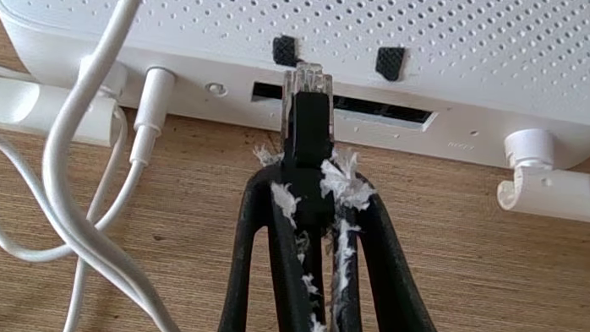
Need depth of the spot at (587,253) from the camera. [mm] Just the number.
191
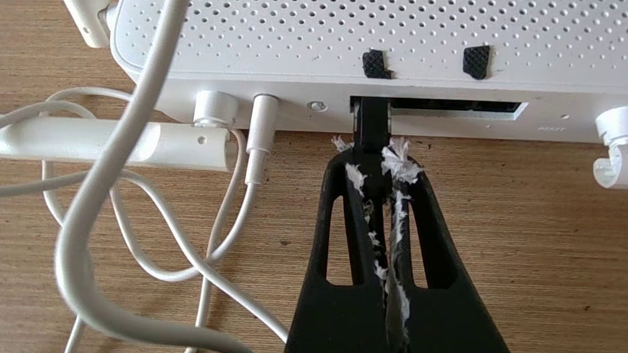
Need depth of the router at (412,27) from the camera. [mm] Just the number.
127
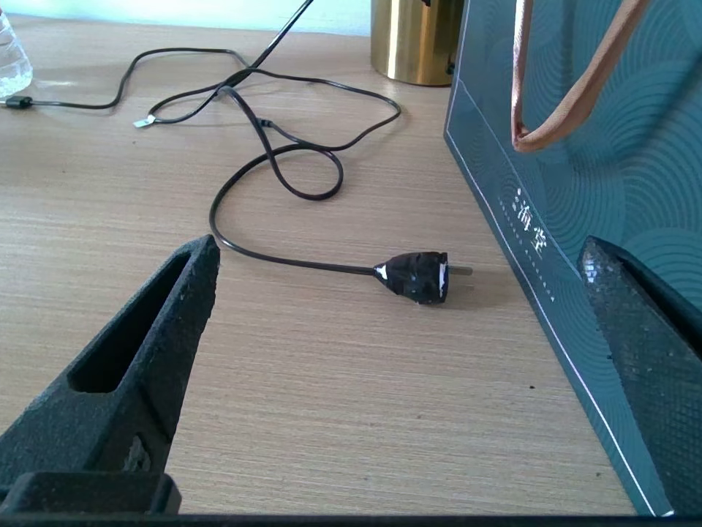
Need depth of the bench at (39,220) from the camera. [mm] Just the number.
346
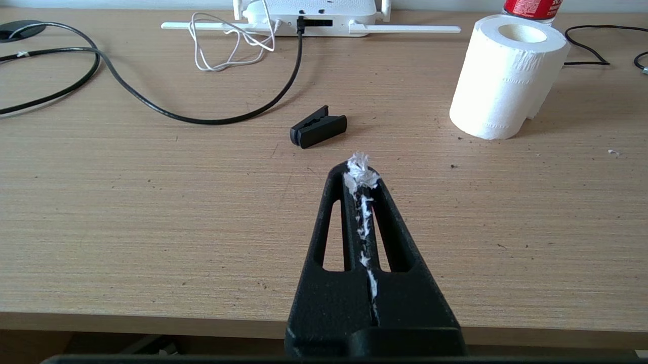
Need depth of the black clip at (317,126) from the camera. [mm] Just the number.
352
